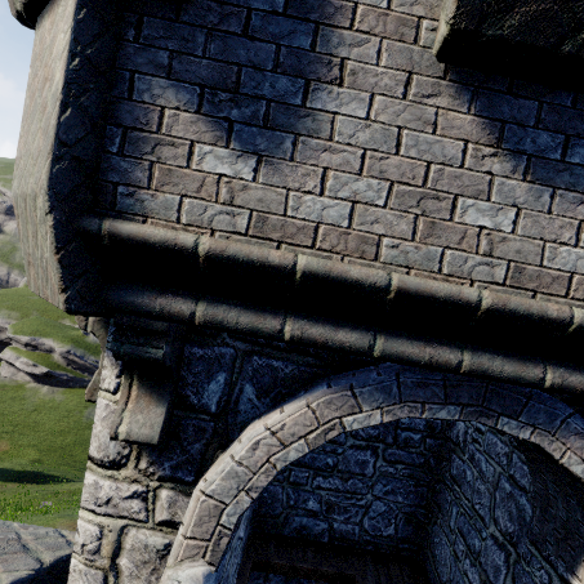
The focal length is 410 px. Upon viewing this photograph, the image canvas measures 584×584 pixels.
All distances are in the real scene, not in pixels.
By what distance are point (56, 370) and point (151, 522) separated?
172 feet

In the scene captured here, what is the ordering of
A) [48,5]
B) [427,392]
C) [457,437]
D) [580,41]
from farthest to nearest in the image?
[457,437] → [48,5] → [427,392] → [580,41]

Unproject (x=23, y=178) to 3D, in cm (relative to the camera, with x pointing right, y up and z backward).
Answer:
(-155, 66, -267)

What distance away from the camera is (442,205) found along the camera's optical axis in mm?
2275

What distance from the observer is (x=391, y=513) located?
22.0 feet

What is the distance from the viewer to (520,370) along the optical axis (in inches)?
90.5

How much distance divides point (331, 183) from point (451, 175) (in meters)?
0.68

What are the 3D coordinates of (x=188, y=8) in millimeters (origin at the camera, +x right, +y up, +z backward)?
(-534, 1519, -2383)

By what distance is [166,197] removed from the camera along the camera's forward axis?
2.40m

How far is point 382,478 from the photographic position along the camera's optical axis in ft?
22.0

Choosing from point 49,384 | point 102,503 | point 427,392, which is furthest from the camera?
point 49,384

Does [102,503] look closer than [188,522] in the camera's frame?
No

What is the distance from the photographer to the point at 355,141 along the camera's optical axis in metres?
2.32

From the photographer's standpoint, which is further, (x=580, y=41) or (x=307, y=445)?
(x=307, y=445)

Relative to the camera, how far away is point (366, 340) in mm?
2377

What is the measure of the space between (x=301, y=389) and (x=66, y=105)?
82.3 inches

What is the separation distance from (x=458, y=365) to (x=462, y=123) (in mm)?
1386

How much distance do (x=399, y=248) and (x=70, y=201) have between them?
1780mm

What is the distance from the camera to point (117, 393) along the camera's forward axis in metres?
2.94

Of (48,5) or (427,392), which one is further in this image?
(48,5)

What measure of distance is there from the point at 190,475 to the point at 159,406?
0.56m

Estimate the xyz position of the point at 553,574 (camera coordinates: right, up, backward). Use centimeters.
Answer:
(231, -250, -328)

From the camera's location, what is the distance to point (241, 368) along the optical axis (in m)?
2.87
